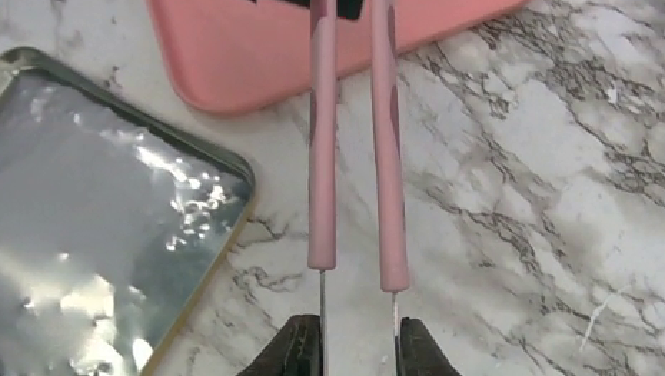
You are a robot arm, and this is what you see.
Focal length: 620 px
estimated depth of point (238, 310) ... 12.3 inches.
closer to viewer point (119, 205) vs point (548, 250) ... Point (548, 250).
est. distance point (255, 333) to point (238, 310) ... 0.6 inches.
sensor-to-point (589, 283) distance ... 11.2 inches.
